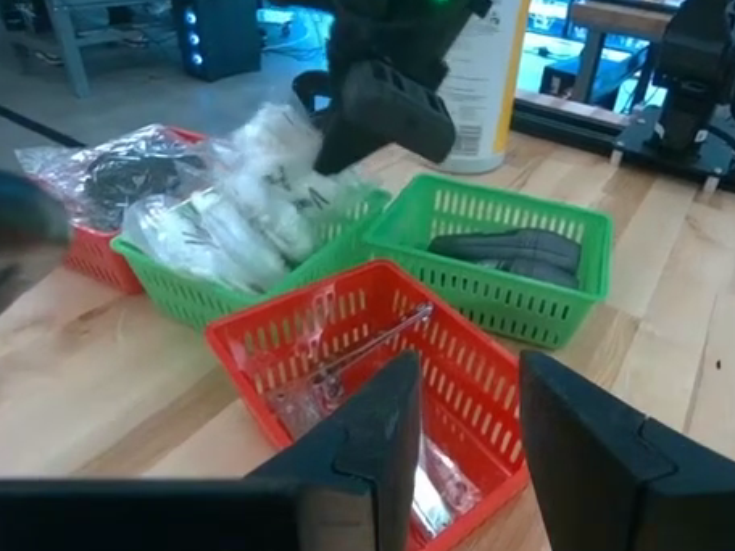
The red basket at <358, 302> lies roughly 0.21 meters from the fingertips.
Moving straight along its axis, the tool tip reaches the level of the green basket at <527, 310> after 0.20 meters.
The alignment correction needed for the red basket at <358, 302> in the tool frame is 0.05 meters to the left and 0.06 meters down.
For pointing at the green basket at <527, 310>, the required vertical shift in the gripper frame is down.
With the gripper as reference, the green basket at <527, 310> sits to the right.
